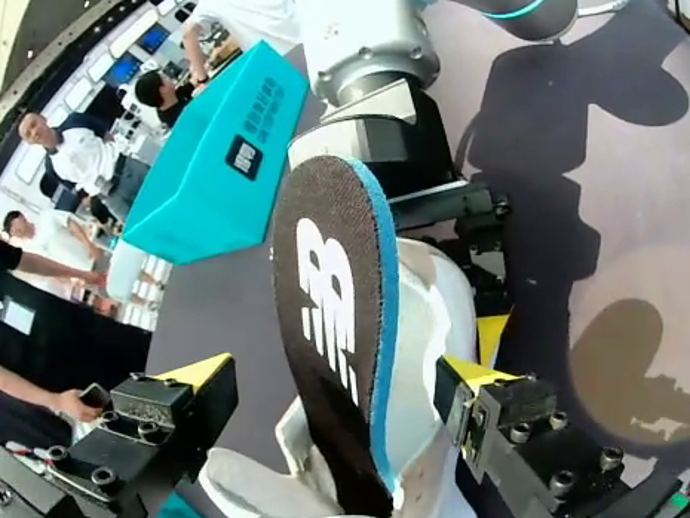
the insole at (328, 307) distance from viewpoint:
3.8 inches
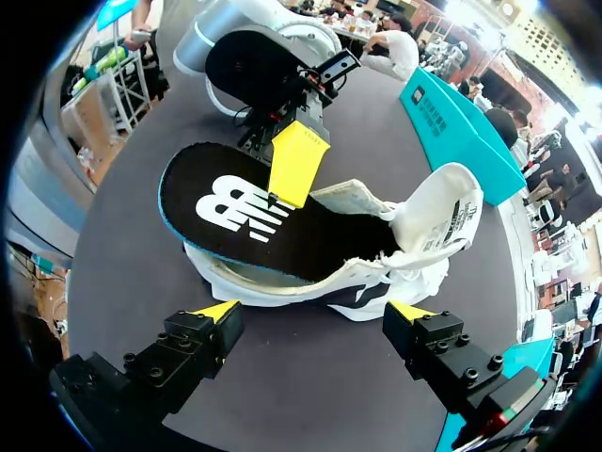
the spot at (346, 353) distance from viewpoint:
7.6 inches
